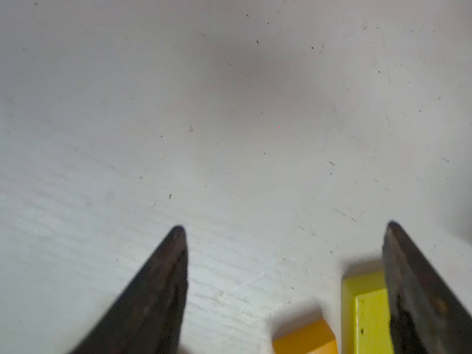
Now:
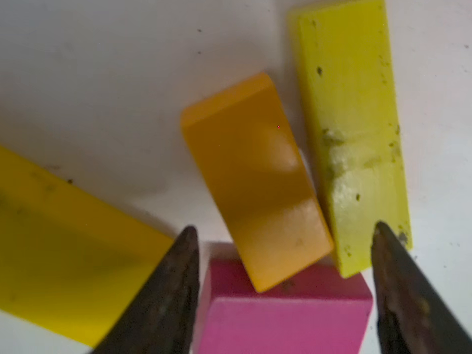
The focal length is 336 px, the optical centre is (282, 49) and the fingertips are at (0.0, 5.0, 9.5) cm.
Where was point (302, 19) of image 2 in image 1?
[357, 297]
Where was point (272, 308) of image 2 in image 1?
out of view
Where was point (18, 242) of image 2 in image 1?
out of view
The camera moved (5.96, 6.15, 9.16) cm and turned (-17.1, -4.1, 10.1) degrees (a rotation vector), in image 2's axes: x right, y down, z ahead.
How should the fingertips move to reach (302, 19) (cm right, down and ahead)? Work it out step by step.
Match in image 1: (357, 297)
Lens distortion: small, but non-square pixels can throw off triangulation
Depth ≈ 9.7 cm
Right of the camera = (x − centre x) × depth ÷ focal length = (302 − 282) × 9.7 ÷ 336 = 0.6 cm
Down from the camera = (y − centre y) × depth ÷ focal length = (19 − 49) × 9.7 ÷ 336 = -0.9 cm
Offset = (right, down, depth) − fingertips = (0.6, -0.9, 9.7) − (0.0, 5.0, 9.5) = (0.6, -5.9, 0.2) cm
Between the fingers? no
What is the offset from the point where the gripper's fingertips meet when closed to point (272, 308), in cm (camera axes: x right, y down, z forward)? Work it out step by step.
Match in image 1: out of view, so can't triangulate
Depth ≈ 11.2 cm
Right of the camera ≈ -0.3 cm
Down from the camera ≈ 8.1 cm
Offset = (right, down, depth) − fingertips = (-0.3, 8.1, 11.2) − (0.0, 5.0, 9.5) = (-0.3, 3.1, 1.7) cm
Between the fingers? no
